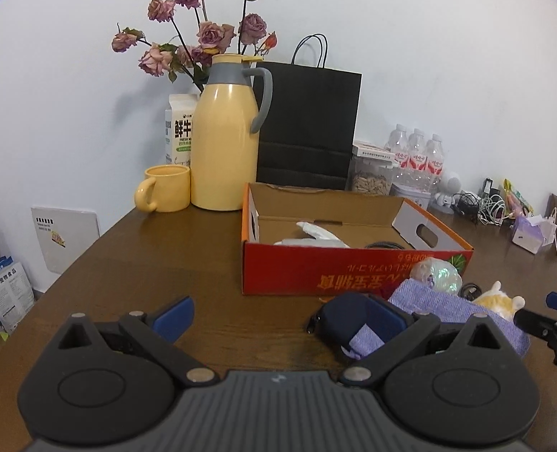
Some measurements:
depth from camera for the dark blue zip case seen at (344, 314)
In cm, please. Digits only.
23.8
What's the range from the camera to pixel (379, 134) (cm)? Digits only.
71.0
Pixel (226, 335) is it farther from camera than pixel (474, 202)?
no
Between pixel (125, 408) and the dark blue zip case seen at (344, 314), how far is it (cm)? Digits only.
22.3
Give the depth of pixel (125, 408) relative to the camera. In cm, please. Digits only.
4.1
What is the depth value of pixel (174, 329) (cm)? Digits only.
11.2
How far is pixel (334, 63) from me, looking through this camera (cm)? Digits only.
63.1
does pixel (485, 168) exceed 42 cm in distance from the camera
yes
